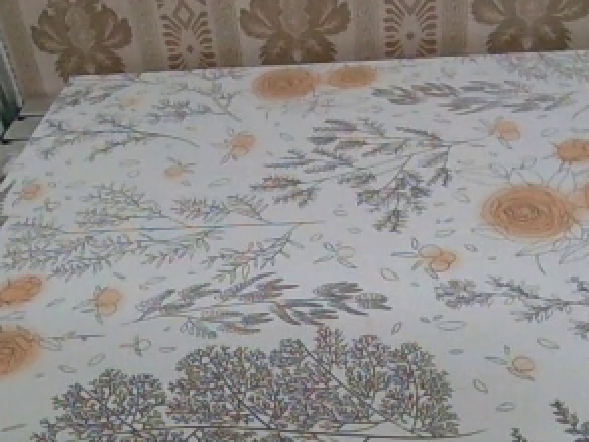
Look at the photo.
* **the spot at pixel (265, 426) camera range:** 28.3 centimeters.
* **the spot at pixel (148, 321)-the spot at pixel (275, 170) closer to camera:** The spot at pixel (148, 321).
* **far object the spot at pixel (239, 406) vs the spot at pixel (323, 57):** The spot at pixel (323, 57).
